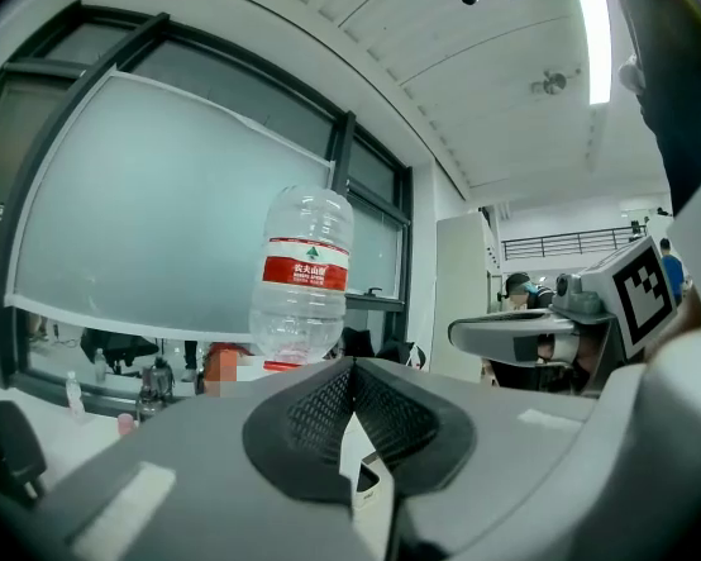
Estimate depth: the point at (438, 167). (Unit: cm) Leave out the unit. 177.2
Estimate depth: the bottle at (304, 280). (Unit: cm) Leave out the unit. 38.3
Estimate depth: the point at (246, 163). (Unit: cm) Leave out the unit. 83.9
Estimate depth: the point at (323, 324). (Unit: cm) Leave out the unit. 42.1
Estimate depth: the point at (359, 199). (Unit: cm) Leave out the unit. 135.2
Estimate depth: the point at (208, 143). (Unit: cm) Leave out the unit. 68.8
